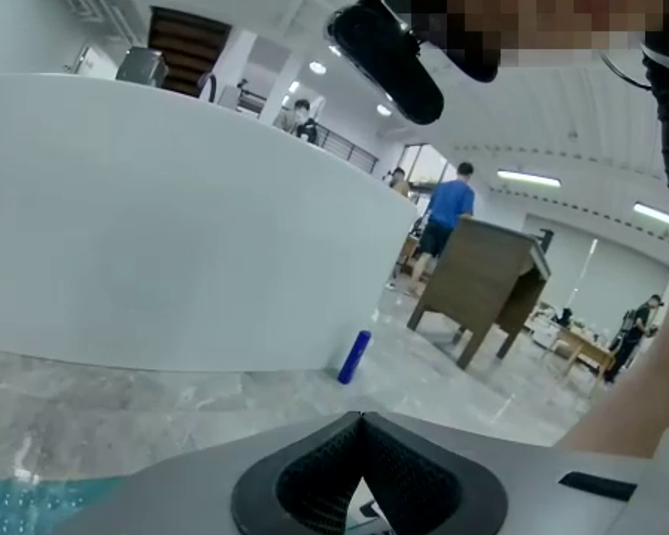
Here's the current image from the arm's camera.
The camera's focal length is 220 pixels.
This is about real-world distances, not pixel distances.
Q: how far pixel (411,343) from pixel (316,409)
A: Estimated: 786 millimetres.
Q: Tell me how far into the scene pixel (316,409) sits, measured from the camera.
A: 488 millimetres, roughly.
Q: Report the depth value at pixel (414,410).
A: Pixel (414,410) sits about 593 millimetres away.
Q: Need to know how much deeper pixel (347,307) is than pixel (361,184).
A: Around 115 millimetres deeper.
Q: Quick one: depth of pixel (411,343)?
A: Its depth is about 1119 millimetres.
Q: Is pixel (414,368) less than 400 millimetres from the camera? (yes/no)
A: No
